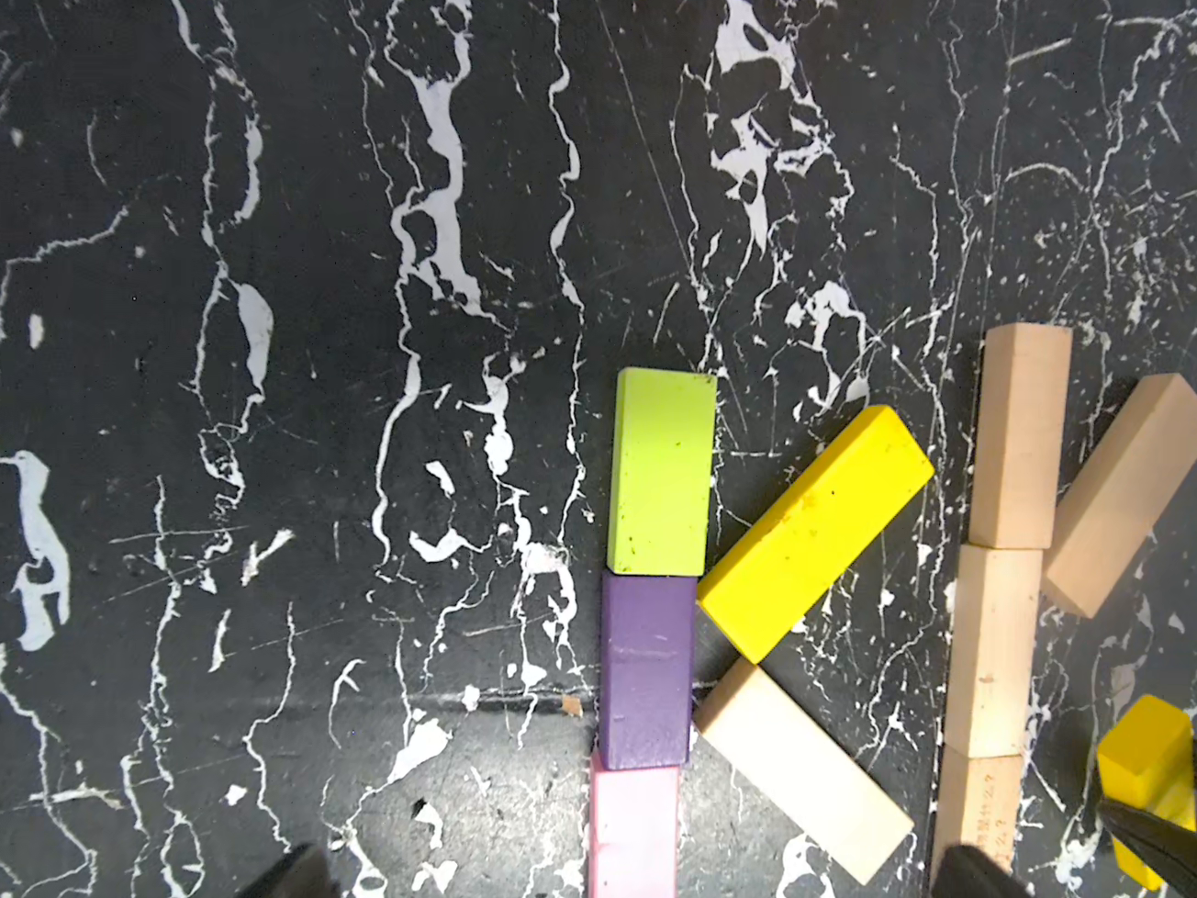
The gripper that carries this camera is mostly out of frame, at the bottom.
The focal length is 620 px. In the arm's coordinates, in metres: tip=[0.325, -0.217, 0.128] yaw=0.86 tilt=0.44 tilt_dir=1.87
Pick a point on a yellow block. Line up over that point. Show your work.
Yellow block: at (866, 477)
Spot straight below the gripper: (558, 656)
Gap right in the image ≈ 0.103 m
Gap up in the image ≈ 0.056 m
Image right, in the arm's axes = (cos(yaw), sin(yaw)) = (cos(0.86), sin(0.86)) = (0.652, 0.758)
Image up, in the arm's axes = (-sin(yaw), cos(yaw)) = (-0.758, 0.652)
Move = gap right × image right + gap up × image up = 0.103 × (0.652, 0.758) + 0.056 × (-0.758, 0.652) = (0.025, 0.115) m
New position = tip + move = (0.325, -0.217) + (0.025, 0.115) = (0.350, -0.102) m
Distance to move = √(0.025² + 0.115²) = 0.118 m
Lined up to begin with (within 0.02 m)? 0.118 ≥ 0.02, so no
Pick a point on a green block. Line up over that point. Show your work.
Green block: at (664, 432)
Spot straight below the gripper: (558, 656)
Gap right in the image ≈ 0.032 m
Gap up in the image ≈ 0.070 m
Image right, in the arm's axes = (cos(yaw), sin(yaw)) = (cos(0.86), sin(0.86)) = (0.652, 0.758)
Image up, in the arm's axes = (-sin(yaw), cos(yaw)) = (-0.758, 0.652)
Move = gap right × image right + gap up × image up = 0.032 × (0.652, 0.758) + 0.070 × (-0.758, 0.652) = (-0.032, 0.070) m
New position = tip + move = (0.325, -0.217) + (-0.032, 0.070) = (0.293, -0.147) m
Distance to move = √((-0.032)² + 0.070²) = 0.077 m
Lined up to begin with (within 0.02 m)? 0.077 ≥ 0.02, so no
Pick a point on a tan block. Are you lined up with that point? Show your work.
Tan block: at (1024, 377)
Spot straight below the gripper: (558, 656)
Gap right in the image ≈ 0.166 m
Gap up in the image ≈ 0.090 m
Image right, in the arm's axes = (cos(yaw), sin(yaw)) = (cos(0.86), sin(0.86)) = (0.652, 0.758)
Image up, in the arm's axes = (-sin(yaw), cos(yaw)) = (-0.758, 0.652)
Move = gap right × image right + gap up × image up = 0.166 × (0.652, 0.758) + 0.090 × (-0.758, 0.652) = (0.040, 0.185) m
New position = tip + move = (0.325, -0.217) + (0.040, 0.185) = (0.365, -0.032) m
Distance to move = √(0.040² + 0.185²) = 0.189 m
Lined up (within 0.02 m)? 0.189 ≥ 0.02, so no
